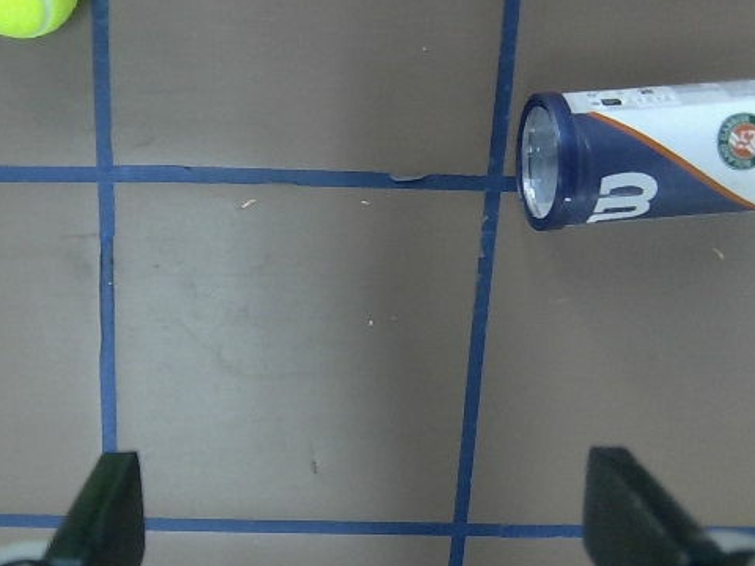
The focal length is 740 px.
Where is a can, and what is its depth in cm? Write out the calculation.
Pixel: (631, 153)
Opposite edges: (656, 87), (664, 216)
Size in the image = √((664 - 656)² + (216 - 87)²) = 129 px
Actual size ≈ 6.7 cm
Distance from the camera = focal length × actual size / size in the image = 740 × 6.7 / 129 = 38.4 cm
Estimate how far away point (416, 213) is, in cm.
45.4
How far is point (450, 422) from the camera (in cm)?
48.6
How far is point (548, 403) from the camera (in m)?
0.484
